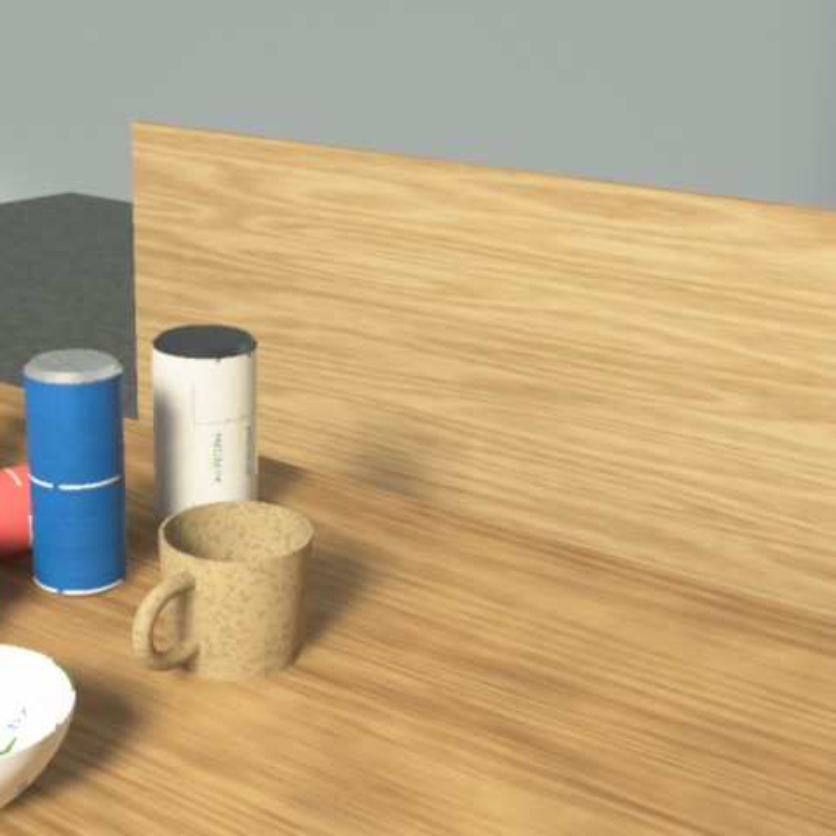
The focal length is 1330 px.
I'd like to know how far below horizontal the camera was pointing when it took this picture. 19 deg.
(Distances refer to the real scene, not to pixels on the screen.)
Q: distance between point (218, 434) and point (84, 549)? 12.0 centimetres.
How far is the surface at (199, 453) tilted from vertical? 0 deg.
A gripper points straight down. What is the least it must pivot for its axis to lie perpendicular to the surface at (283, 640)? 85 deg.
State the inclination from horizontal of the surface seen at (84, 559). 90 deg.
